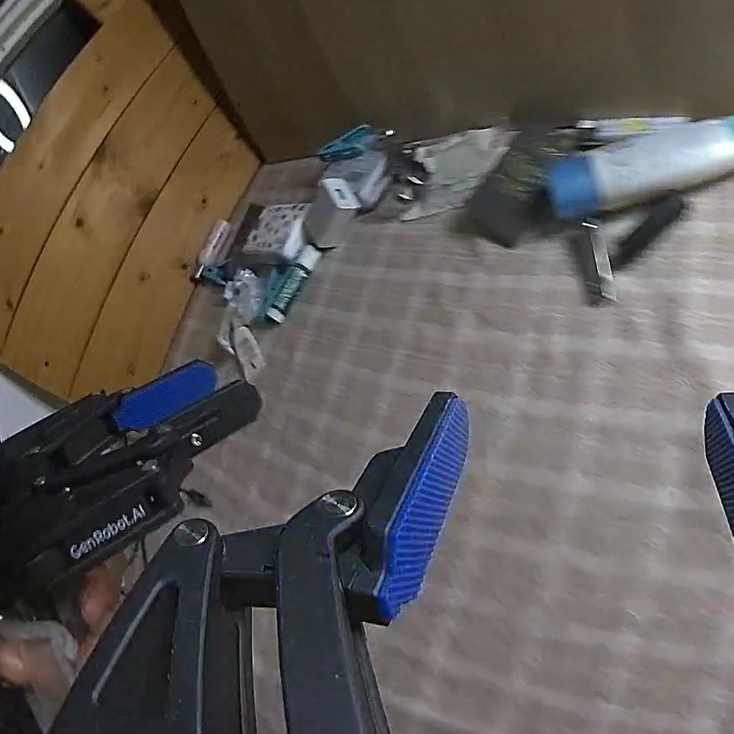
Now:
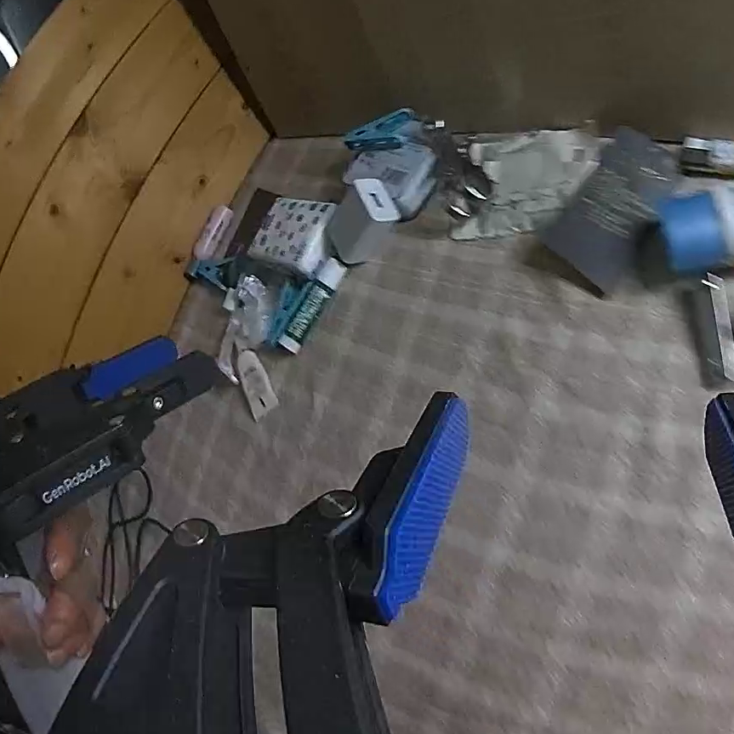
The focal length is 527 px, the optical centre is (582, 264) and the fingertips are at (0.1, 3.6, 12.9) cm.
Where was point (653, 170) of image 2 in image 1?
[552, 149]
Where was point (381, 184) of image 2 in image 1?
[345, 182]
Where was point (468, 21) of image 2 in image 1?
[404, 49]
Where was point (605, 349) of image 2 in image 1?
[511, 285]
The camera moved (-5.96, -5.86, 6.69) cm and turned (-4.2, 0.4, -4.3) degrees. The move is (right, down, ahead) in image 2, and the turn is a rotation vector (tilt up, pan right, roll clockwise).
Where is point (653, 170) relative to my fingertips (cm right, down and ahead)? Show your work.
Match in image 1: (552, 149)
Lens distortion: small
Corrected for the turn = (552, 149) rotated by (4.2, -0.4, 4.3) degrees = (558, 106)
Shift in x = 558 − 653 = -95 px
Pixels from centre = 558 − 582 = -24 px
Depth = (focal length × move right − pixels from centre × move ahead) / shift = (527 × (-5.96) − (-24) × 6.69) / (-95) = (-3140.92 − (-160.56)) / (-95) = -2980.36 / (-95) = 31.4 cm
Right of the camera = (x − centre x) × depth / focal length = (653 − 582) × 31.4 / 527 = 4.2 cm
Down from the camera = (y − centre y) × depth / focal length = (170 − 264) × 31.4 / 527 = -5.6 cm
Offset = (right, down, depth) − fingertips = (4.2, -5.6, 31.4) − (0.1, 3.6, 12.9) = (4.1, -9.2, 18.5) cm
Would closing now pinch that exact spot? no
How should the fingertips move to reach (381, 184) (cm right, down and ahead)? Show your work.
Match in image 1: (345, 182)
Lens distortion: too large to triangulate
Depth ≈ 32.5 cm
Right of the camera ≈ -13.2 cm
Down from the camera ≈ -5.3 cm
Offset = (right, down, depth) − fingertips = (-13.2, -5.3, 32.5) − (0.1, 3.6, 12.9) = (-13.3, -8.9, 19.6) cm
Would closing now pinch that exact spot? no
